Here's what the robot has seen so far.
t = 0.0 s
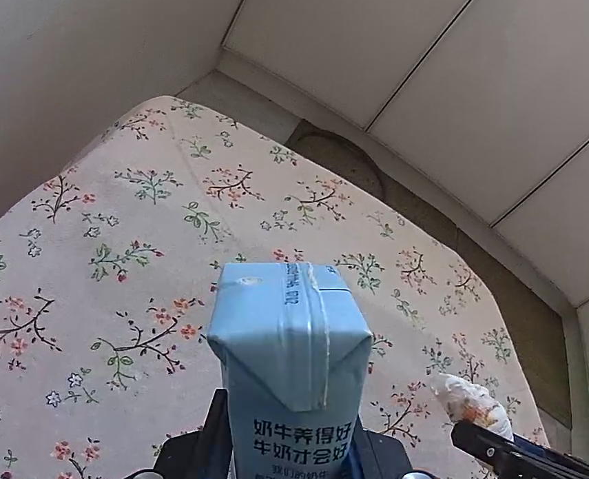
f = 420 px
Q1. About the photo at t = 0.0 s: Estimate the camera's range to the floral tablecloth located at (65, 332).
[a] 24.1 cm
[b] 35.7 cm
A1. a

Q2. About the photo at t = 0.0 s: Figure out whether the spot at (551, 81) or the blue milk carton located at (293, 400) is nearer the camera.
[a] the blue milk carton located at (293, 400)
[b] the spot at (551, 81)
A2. a

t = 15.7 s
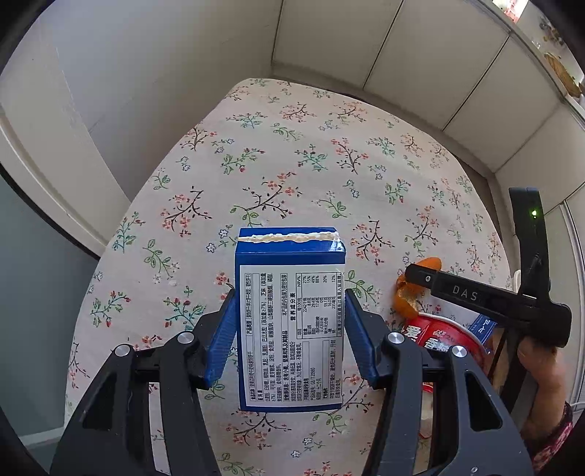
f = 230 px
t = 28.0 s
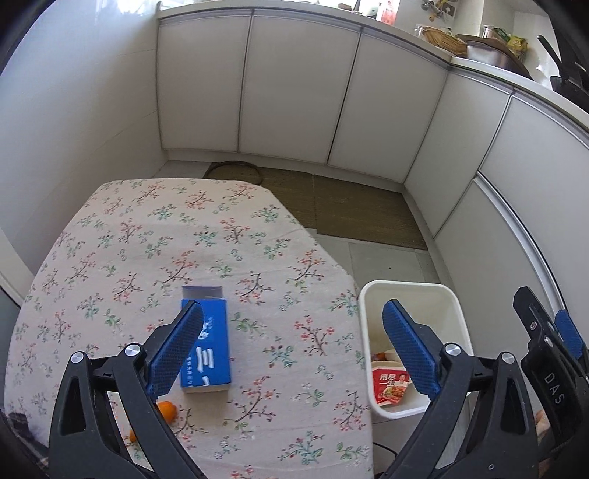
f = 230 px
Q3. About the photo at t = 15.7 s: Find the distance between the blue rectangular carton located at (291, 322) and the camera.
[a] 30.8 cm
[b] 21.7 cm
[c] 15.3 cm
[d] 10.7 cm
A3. d

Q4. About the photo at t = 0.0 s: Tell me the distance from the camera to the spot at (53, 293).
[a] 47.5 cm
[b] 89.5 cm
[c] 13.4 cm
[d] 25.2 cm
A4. d

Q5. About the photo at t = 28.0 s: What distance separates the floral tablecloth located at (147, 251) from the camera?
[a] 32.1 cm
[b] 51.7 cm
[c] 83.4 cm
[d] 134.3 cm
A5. a

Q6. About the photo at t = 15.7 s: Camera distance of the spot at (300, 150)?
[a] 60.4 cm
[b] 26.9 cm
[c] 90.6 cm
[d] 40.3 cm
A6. b

